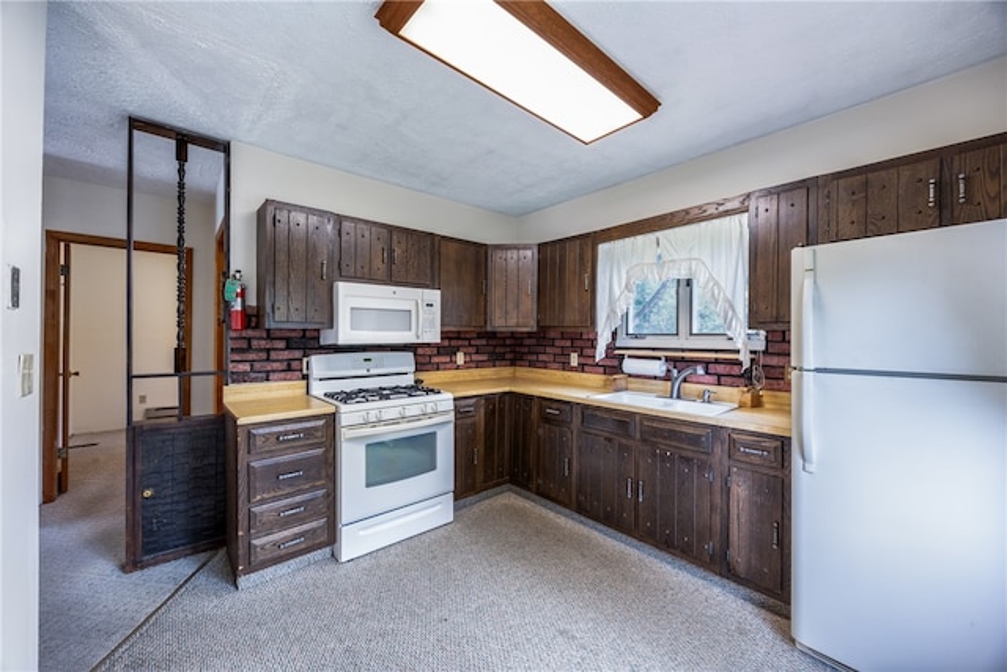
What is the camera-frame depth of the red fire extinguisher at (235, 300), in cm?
255.5
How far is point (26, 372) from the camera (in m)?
1.248
